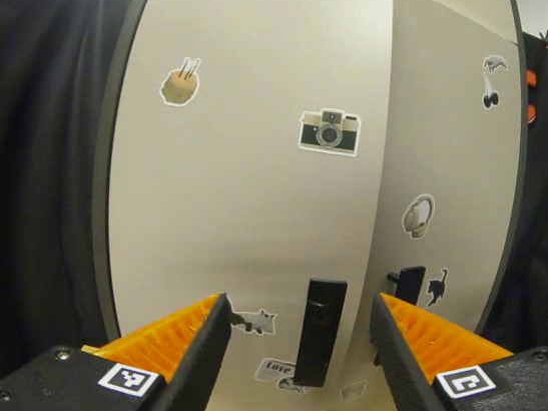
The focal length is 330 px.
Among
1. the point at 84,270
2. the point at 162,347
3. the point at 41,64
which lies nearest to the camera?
the point at 162,347

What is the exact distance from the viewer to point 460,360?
3.27 inches

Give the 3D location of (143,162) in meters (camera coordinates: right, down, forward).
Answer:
(-0.109, -0.037, 0.249)

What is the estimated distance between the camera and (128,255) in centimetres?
26.3

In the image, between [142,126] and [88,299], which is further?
[88,299]

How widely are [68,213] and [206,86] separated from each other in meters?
0.791

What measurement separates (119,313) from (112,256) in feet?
0.229

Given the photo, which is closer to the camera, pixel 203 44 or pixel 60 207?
pixel 203 44

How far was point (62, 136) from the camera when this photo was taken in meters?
0.746

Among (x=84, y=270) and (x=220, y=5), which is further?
(x=84, y=270)

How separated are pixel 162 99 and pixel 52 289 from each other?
0.879 meters

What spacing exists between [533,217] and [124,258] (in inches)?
53.92

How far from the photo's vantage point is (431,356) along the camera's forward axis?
0.090 metres

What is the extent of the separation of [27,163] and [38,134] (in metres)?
0.092

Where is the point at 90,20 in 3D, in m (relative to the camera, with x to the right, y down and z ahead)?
(-0.589, -0.603, 0.708)

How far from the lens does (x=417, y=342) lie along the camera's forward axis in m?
0.101

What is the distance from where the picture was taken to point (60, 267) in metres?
0.802

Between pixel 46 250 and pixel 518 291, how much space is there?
5.803 feet

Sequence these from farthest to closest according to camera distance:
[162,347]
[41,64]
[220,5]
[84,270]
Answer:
[84,270], [41,64], [220,5], [162,347]

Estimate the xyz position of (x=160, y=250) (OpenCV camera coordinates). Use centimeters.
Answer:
(-9.5, 4.5, 25.6)

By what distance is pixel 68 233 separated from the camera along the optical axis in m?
0.803

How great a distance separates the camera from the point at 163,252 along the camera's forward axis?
0.840ft

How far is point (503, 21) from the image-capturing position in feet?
0.967
